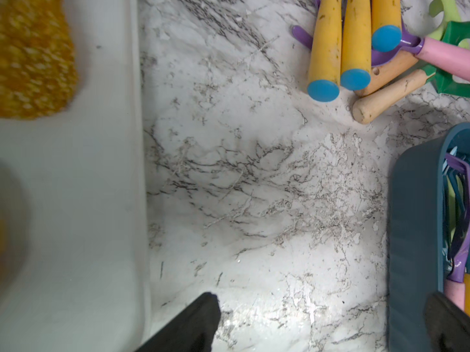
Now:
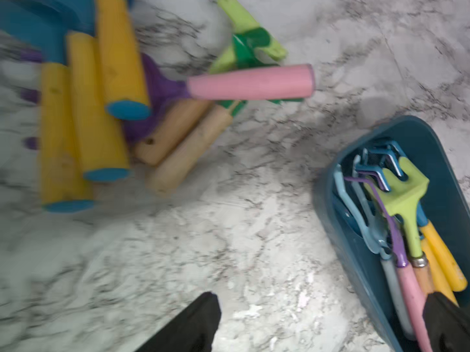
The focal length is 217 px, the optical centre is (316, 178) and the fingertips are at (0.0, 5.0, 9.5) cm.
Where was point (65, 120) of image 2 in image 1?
[342, 24]
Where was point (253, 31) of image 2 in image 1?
out of view
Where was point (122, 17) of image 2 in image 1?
out of view
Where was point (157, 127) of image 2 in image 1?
[384, 64]
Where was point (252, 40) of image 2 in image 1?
out of view
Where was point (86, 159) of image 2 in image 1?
[355, 59]
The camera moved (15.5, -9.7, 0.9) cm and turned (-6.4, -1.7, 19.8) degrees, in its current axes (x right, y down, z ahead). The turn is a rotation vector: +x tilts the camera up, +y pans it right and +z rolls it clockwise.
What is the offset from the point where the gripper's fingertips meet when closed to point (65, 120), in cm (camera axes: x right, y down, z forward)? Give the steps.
Same point in image 1: (342, 24)
Lens distortion: small
With the camera's turn undone = (342, 24) rotated by (6.4, 1.7, -19.8) degrees = (288, -16)
Parallax in x = 288 - 65 = 223 px
Pixels from centre = 288 - 316 = -28 px
Depth = (focal length * move right - pixels from centre * move ahead) / parallax = (217 * 15.5 - (-28) * 0.9) / 223 = (3363.5 - (-25.2)) / 223 = 3388.7 / 223 = 15.2 cm
Right of the camera: about -17.6 cm
Down from the camera: about -3.9 cm
From the fingertips = (right, down, depth) - fingertips = (-17.6, -3.9, 15.2) - (0.0, 5.0, 9.5) = (-17.6, -8.9, 5.7) cm
Is that point where the fingertips would close? no
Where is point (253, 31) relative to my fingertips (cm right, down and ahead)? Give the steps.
Same point in image 1: out of view, so can't triangulate
Depth: about 19.3 cm
Right of the camera: about -5.7 cm
Down from the camera: about -12.3 cm
From the fingertips = (right, down, depth) - fingertips = (-5.7, -12.3, 19.3) - (0.0, 5.0, 9.5) = (-5.7, -17.3, 9.8) cm
Is that point where the fingertips would close? no
